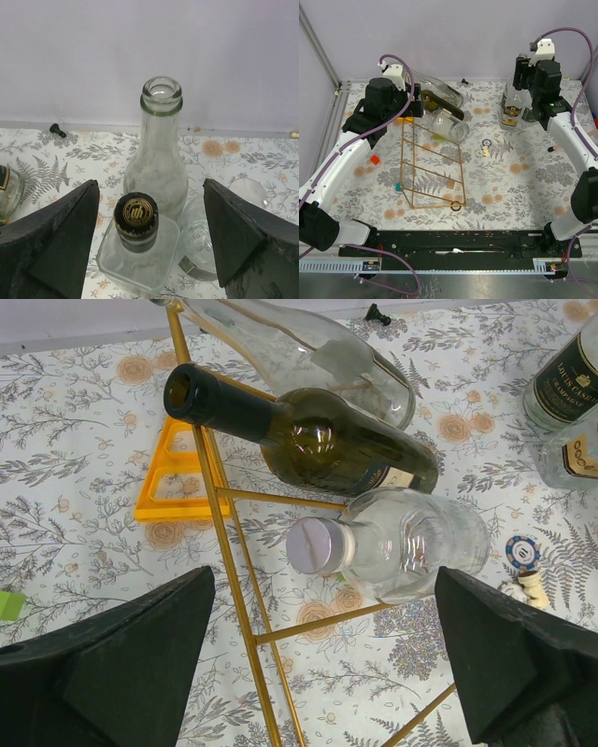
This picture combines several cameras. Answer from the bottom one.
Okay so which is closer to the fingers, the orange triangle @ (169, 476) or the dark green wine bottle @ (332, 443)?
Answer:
the dark green wine bottle
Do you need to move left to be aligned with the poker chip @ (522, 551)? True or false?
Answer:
false
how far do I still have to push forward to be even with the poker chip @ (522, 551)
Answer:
about 194 millimeters
